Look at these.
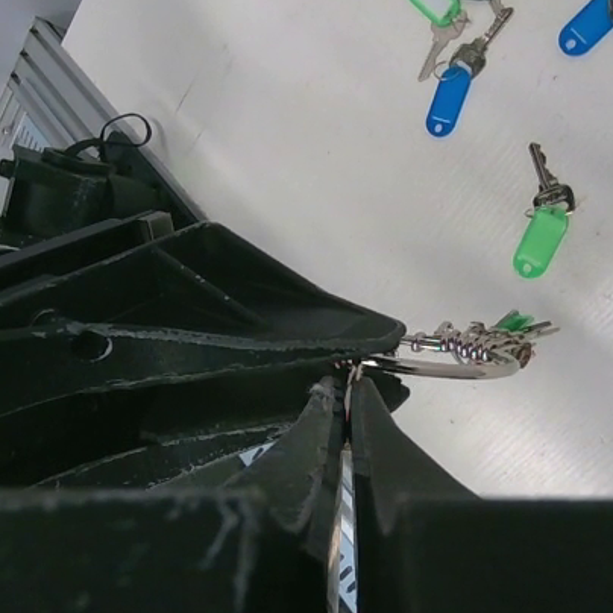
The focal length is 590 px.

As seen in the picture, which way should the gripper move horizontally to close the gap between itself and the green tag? right
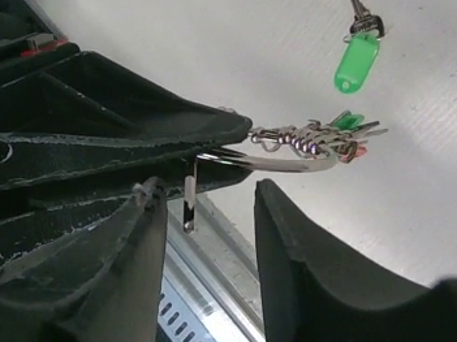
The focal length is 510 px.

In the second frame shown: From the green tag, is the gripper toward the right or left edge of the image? left
